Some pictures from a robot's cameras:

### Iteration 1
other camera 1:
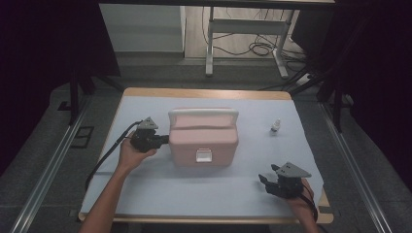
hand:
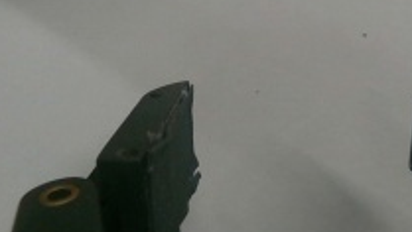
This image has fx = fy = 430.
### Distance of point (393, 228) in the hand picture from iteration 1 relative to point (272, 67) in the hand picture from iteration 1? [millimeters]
Around 64 mm.


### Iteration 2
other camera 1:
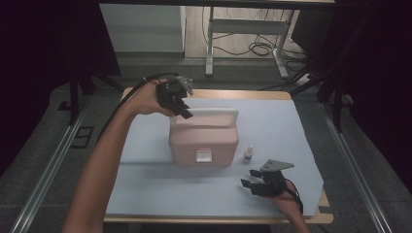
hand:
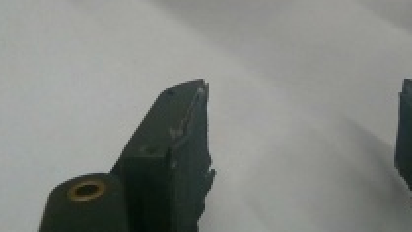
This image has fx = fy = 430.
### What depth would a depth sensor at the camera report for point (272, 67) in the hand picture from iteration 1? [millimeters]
Around 147 mm.


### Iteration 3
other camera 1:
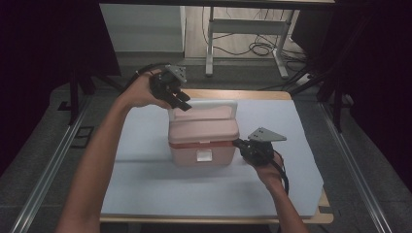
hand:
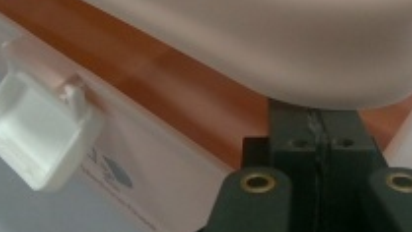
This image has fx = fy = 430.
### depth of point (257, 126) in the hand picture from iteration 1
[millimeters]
Around 134 mm.

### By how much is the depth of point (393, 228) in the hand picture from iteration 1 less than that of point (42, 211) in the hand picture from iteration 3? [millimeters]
143 mm.

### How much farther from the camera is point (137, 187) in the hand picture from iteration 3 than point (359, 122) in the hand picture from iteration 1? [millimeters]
45 mm.

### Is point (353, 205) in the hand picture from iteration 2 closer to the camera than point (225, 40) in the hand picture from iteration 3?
No.

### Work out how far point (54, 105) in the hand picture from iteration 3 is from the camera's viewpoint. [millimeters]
Around 152 mm.

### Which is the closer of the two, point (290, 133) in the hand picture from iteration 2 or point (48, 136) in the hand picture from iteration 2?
Point (290, 133) in the hand picture from iteration 2.

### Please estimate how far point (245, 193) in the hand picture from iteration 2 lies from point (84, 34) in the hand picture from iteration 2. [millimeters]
Around 88 mm.

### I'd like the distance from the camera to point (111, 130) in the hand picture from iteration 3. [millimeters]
Around 150 mm.

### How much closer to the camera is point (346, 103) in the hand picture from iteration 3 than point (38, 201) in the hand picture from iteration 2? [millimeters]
54 mm.

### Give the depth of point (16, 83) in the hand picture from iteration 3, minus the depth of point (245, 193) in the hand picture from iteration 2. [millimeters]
47 mm.

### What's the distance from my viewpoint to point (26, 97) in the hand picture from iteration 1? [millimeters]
Around 140 mm.

